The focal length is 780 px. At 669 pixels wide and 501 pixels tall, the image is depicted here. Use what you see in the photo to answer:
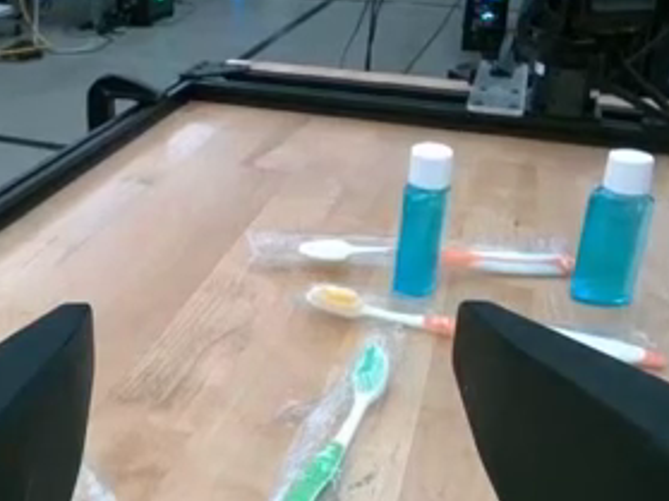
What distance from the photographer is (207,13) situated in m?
4.386

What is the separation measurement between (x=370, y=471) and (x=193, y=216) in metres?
0.270

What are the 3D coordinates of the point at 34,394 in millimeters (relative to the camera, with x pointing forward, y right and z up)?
(77, -31, -15)

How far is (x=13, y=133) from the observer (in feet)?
9.013

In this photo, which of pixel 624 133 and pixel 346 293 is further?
pixel 624 133

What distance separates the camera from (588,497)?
0.083 metres

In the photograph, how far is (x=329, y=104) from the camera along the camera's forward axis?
78.8 centimetres

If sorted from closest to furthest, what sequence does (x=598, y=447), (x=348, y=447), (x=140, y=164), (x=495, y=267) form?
(x=598, y=447)
(x=348, y=447)
(x=495, y=267)
(x=140, y=164)

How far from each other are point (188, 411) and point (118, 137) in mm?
372

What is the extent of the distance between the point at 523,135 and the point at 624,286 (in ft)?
0.990

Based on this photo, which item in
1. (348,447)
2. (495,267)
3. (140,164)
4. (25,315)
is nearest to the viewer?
(348,447)

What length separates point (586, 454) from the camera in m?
0.082

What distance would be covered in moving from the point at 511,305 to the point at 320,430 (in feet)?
0.546

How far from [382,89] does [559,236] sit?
0.312 m

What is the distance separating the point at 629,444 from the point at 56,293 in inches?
16.77

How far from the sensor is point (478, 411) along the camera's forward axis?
4.12 inches

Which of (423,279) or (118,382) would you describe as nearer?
(118,382)

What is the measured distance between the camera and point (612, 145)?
0.738 m

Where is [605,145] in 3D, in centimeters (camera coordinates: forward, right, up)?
(74.0, 23.7, 9.6)

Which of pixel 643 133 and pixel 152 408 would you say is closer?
pixel 152 408

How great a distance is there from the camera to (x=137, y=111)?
73.2 cm

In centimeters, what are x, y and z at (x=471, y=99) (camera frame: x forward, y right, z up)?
(77.0, 12.7, 14.6)

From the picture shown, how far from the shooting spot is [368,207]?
1.948ft
